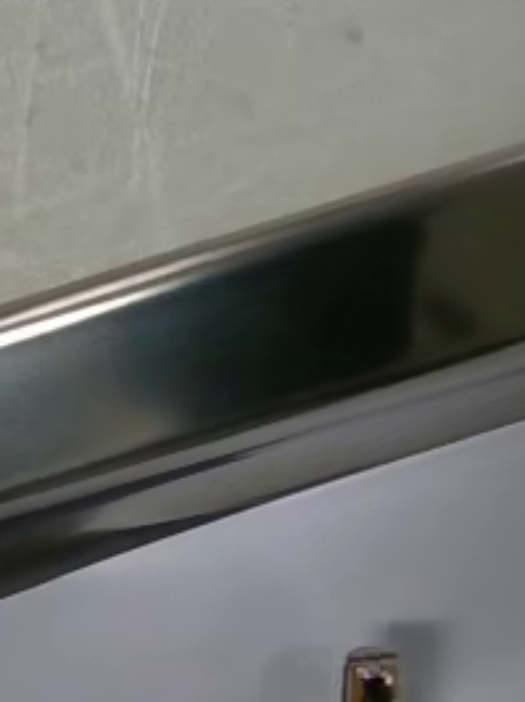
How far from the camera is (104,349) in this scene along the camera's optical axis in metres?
0.069

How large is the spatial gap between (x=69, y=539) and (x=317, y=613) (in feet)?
0.083

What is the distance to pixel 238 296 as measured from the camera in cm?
6.9

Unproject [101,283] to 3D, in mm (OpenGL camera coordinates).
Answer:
(-10, 4, -70)

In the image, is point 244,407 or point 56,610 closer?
point 244,407

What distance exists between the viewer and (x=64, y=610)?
10.0cm

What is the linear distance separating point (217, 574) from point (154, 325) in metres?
0.039

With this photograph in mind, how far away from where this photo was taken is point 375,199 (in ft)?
0.226

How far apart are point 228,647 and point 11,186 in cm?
4.8

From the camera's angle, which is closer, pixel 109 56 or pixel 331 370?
pixel 331 370

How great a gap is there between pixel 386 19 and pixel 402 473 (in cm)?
4.1

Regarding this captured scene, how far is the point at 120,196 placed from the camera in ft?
0.322

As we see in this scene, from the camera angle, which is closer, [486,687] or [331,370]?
[331,370]

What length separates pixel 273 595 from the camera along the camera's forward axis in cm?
10.0

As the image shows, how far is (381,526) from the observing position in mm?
100

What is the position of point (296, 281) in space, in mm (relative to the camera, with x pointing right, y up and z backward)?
(2, 4, -69)

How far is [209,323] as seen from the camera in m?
0.069

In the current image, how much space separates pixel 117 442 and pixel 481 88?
0.165ft

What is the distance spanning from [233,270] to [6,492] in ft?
0.070

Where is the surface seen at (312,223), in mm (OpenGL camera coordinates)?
(3, 8, -69)

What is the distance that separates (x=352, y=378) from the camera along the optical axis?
69mm
